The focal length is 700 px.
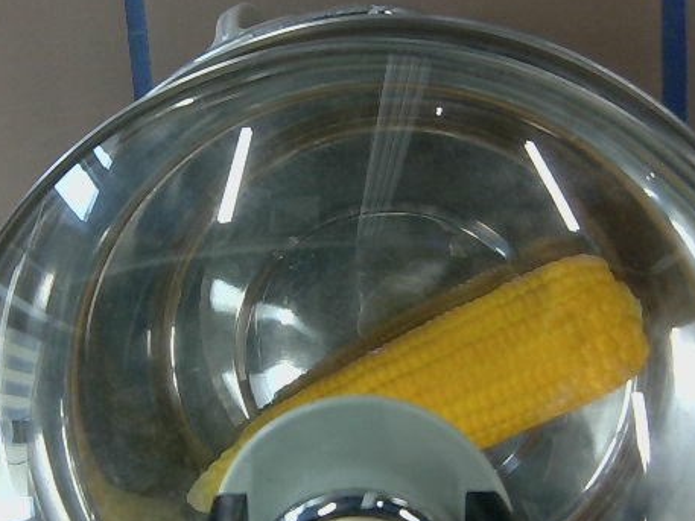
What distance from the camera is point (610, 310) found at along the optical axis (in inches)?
9.06

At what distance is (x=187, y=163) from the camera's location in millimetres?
222

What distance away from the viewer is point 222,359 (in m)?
0.29

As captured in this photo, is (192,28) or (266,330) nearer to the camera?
(266,330)

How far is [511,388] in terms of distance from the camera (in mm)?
234

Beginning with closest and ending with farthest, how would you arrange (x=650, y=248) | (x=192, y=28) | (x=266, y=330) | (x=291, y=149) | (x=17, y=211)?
1. (x=17, y=211)
2. (x=650, y=248)
3. (x=291, y=149)
4. (x=266, y=330)
5. (x=192, y=28)

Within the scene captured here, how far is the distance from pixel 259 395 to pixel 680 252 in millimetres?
175

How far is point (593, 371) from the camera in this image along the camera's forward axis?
230 millimetres

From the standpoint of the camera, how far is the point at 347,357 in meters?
0.30

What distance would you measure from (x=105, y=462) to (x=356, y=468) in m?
0.13

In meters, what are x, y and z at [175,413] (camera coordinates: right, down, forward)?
(-0.066, 0.059, 0.268)

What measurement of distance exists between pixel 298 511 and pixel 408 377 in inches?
4.41

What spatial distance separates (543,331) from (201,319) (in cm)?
12.9

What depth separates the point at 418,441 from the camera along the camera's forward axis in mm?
152

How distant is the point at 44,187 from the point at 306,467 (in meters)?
0.11

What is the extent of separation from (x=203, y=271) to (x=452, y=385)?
10.2 centimetres

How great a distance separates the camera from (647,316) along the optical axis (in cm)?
23.2

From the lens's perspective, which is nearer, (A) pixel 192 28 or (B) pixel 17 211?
(B) pixel 17 211

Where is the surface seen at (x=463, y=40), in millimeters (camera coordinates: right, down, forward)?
(30, -58, 187)

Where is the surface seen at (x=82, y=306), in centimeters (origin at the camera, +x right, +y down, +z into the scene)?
(-8.6, 1.5, 22.5)

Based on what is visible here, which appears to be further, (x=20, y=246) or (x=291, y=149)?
(x=291, y=149)

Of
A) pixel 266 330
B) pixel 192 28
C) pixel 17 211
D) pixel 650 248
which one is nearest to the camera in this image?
pixel 17 211

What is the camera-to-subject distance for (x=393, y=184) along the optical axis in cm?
27.3
